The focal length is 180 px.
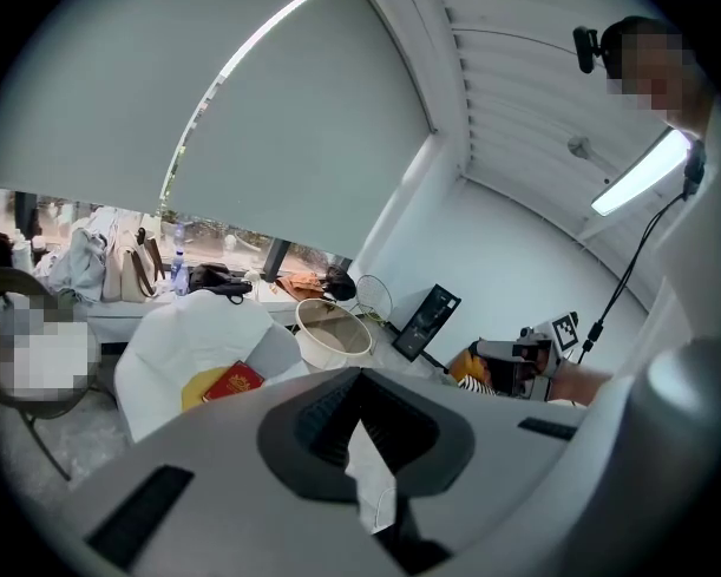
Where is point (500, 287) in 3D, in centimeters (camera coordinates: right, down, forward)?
(194.2, -0.7, 209.3)

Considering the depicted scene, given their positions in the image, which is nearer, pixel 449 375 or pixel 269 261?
pixel 269 261

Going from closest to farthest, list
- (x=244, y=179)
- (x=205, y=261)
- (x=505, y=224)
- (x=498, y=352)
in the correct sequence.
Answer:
(x=498, y=352) < (x=244, y=179) < (x=205, y=261) < (x=505, y=224)

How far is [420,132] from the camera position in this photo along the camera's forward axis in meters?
1.45

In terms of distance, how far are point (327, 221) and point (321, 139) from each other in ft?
2.02

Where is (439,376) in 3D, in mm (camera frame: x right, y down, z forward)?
(845, 953, 1708)

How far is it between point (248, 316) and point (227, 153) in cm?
82.7

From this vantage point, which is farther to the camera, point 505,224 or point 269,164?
point 505,224

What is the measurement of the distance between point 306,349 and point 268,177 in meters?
1.08

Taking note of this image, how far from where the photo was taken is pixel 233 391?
649mm

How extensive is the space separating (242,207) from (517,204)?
3235 millimetres

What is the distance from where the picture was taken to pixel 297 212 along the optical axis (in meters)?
1.14

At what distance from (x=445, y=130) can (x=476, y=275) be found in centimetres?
190.4

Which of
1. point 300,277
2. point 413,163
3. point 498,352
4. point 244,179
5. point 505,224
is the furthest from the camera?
point 505,224

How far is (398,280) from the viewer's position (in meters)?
2.77

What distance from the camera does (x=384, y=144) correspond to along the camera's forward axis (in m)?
1.26

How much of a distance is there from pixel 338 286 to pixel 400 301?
134.7cm

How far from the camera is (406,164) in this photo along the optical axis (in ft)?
5.35

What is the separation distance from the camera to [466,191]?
2.28 m

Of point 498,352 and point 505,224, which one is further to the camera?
point 505,224

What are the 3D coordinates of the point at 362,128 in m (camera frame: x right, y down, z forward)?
(0.019, -1.173, 1.027)

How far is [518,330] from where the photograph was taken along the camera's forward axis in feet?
6.43

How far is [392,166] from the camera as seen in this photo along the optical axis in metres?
1.51
